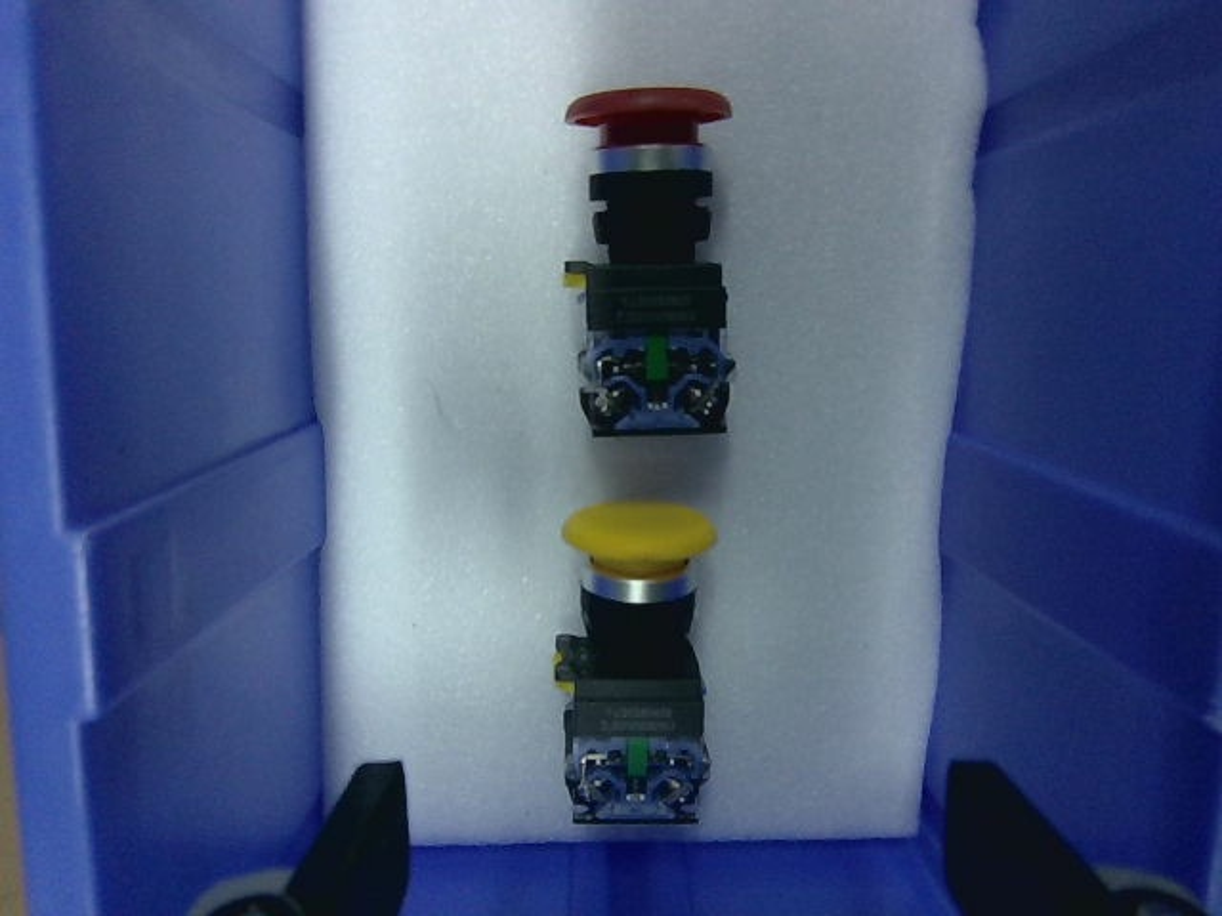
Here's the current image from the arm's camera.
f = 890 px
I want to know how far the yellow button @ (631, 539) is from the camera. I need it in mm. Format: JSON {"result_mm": 210}
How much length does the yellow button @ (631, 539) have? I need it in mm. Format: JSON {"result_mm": 36}
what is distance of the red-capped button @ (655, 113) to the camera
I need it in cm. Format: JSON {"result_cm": 19.3}
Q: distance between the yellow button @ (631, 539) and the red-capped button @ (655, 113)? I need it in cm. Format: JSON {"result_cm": 9.6}
